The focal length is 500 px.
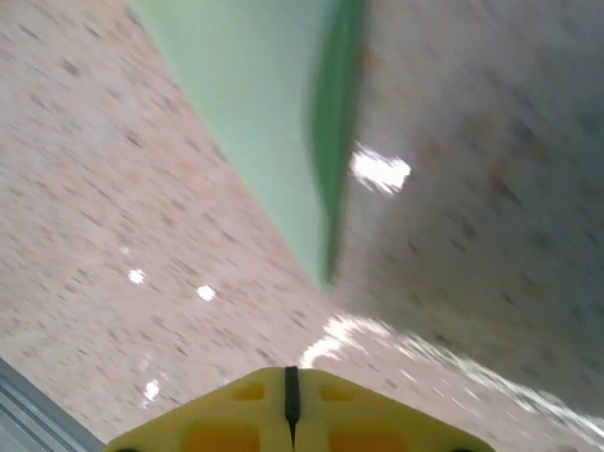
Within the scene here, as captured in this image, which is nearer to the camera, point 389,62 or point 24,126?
point 389,62

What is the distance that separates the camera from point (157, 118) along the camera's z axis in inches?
4.40

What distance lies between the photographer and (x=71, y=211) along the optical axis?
0.506ft

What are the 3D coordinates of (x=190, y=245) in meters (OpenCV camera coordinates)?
(-0.029, 0.005, 0.127)

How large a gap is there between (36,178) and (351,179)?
11.6 cm

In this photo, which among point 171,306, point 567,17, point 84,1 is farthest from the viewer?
point 171,306

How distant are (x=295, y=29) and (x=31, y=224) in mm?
138

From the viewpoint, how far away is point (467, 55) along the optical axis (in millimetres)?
70

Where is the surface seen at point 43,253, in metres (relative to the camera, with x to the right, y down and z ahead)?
(-0.095, 0.010, 0.181)

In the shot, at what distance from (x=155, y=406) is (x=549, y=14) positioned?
17.8 centimetres

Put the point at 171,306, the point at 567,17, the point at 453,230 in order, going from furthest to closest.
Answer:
the point at 171,306 > the point at 453,230 > the point at 567,17

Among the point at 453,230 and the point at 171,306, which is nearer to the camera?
the point at 453,230

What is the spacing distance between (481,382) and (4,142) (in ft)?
0.513

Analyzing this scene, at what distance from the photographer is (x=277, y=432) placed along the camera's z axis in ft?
0.221

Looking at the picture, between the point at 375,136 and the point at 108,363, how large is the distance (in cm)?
15.6

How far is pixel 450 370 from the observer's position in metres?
0.098

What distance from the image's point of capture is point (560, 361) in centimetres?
8.4

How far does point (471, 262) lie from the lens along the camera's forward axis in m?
0.085

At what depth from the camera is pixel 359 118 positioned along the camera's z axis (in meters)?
0.084

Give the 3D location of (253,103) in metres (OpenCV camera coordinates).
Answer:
(-0.009, -0.024, 0.095)

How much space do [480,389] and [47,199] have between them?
139 mm

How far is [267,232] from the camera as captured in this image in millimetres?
109

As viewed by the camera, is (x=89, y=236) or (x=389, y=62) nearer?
(x=389, y=62)
